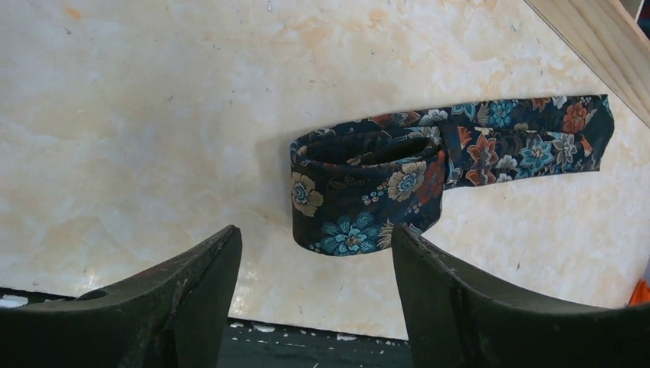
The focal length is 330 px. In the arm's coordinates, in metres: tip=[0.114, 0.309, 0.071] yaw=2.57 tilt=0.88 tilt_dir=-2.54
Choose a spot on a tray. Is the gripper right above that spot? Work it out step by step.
Tray: at (598, 37)
Going straight down, the gripper lands at: (290, 219)
Gap right in the picture: about 0.284 m
Gap up in the picture: about 0.140 m
Picture right, in the arm's axes = (cos(yaw), sin(yaw)) = (cos(2.57), sin(2.57)) = (-0.841, 0.541)
Picture up, in the arm's axes = (-sin(yaw), cos(yaw)) = (-0.541, -0.841)
Move = gap right * picture right + gap up * picture up = 0.284 * (-0.841, 0.541) + 0.140 * (-0.541, -0.841) = (-0.315, 0.036) m
Goal = tip + move = (0.114, 0.309) + (-0.315, 0.036) = (-0.201, 0.345) m
Distance to move = sqrt((-0.315)^2 + 0.036^2) = 0.317 m
Lined up (within 0.02 m)? 0.317 >= 0.02, so no
